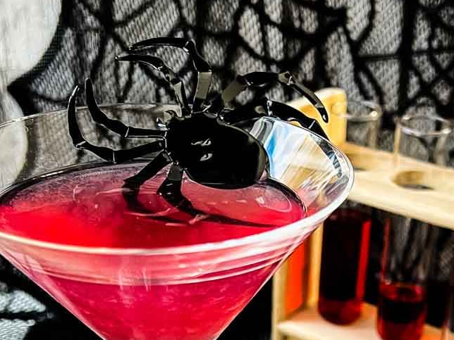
- Depth reading at the black plastic spider located at column 194, row 127? (in mm)
- Looks like 373mm.
- how long is the thing, the black plastic spider located at column 194, row 127
(in mm)
- It comes to about 74mm.
- Tell me the distance between the black plastic spider located at column 194, row 127 and the martini glass located at column 161, row 329. (in mm)
- Roughly 60mm in a straight line.
